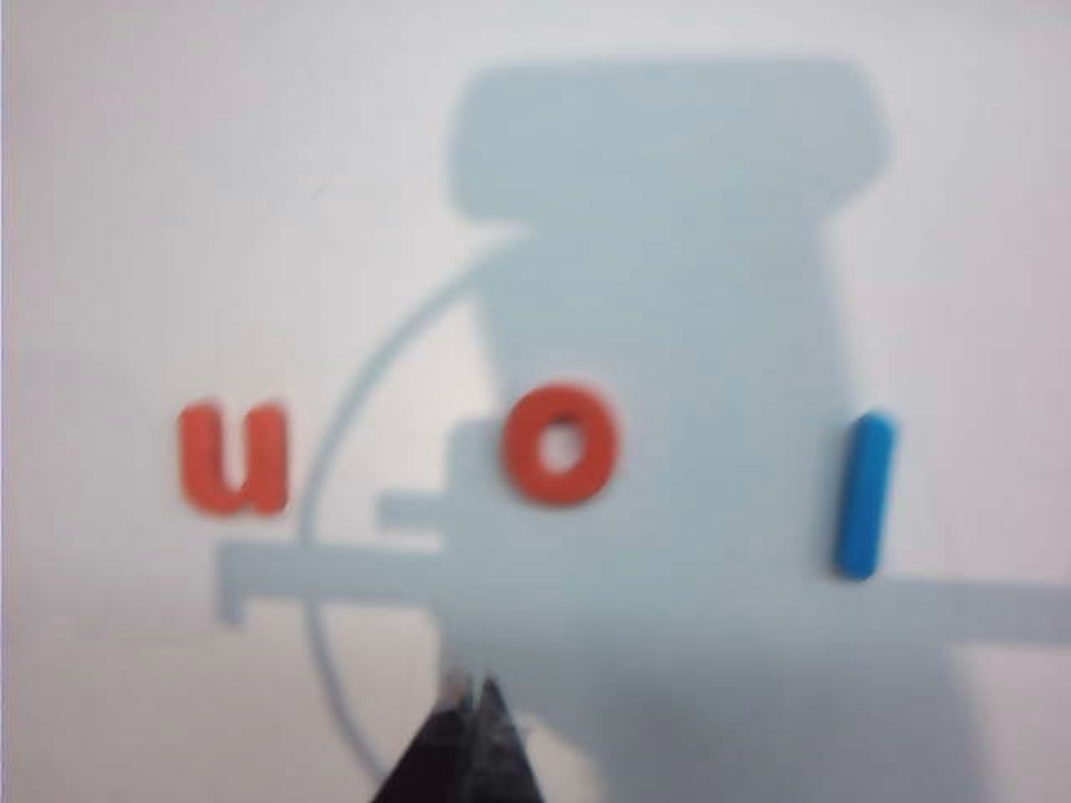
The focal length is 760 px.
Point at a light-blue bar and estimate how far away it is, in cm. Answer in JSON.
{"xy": [864, 496], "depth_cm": 15.2}
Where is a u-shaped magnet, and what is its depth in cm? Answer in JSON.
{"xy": [201, 462], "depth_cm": 16.6}
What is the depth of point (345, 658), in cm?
17.3
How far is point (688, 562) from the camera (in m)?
0.162
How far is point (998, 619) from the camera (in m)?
0.156
